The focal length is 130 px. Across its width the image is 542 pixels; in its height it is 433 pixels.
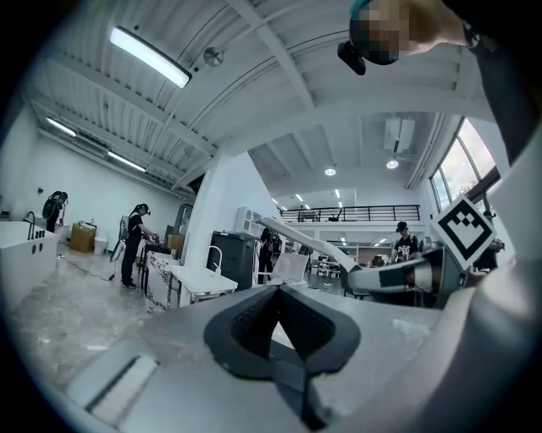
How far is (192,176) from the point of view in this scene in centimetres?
291.9

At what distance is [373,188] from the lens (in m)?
5.63

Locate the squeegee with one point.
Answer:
(306,240)

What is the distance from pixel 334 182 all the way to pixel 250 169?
5.07 metres

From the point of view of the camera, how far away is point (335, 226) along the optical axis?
581.1 centimetres

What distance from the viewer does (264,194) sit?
14.143 feet

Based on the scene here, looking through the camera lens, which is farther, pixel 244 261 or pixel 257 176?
pixel 257 176

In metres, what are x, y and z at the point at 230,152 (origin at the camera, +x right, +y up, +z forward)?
(-0.731, 1.138, 1.962)

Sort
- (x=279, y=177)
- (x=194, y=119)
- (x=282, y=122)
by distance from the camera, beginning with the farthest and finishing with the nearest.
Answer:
(x=279, y=177) → (x=194, y=119) → (x=282, y=122)

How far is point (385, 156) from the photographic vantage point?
183.32 inches

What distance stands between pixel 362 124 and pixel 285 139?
3.38 meters

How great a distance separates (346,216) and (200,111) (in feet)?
22.76

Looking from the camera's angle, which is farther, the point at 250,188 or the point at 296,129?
the point at 250,188

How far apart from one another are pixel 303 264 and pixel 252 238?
80.7 centimetres

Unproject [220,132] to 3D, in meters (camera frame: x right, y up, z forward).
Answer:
(-0.911, 1.497, 1.847)

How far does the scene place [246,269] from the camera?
1.67 meters

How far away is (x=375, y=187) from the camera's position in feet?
18.36

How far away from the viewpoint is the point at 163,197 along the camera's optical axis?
11.996ft
